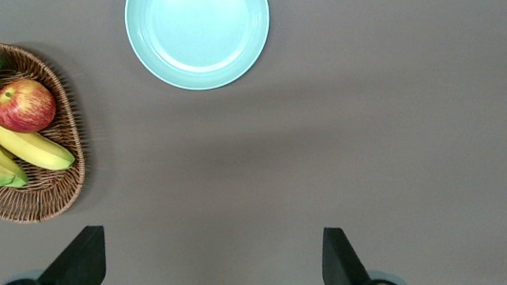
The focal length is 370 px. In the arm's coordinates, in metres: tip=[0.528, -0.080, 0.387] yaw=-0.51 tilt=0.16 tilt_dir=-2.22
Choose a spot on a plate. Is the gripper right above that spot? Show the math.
Plate: at (195, 3)
Going straight down, the gripper lands at: (236, 75)
Error right in the image ≈ -0.056 m
Error up in the image ≈ 0.099 m
Image right, in the arm's axes = (cos(yaw), sin(yaw)) = (cos(-0.51), sin(-0.51)) = (0.873, -0.488)
Image up, in the arm's axes = (-sin(yaw), cos(yaw)) = (0.488, 0.873)
Move = error right × image right + error up × image up = -0.056 × (0.873, -0.488) + 0.099 × (0.488, 0.873) = (-0.001, 0.114) m
Goal = tip + move = (0.528, -0.080) + (-0.001, 0.114) = (0.527, 0.034) m
Distance to move = √((-0.001)² + 0.114²) = 0.114 m
Lined up (within 0.02 m)? 0.114 ≥ 0.02, so no
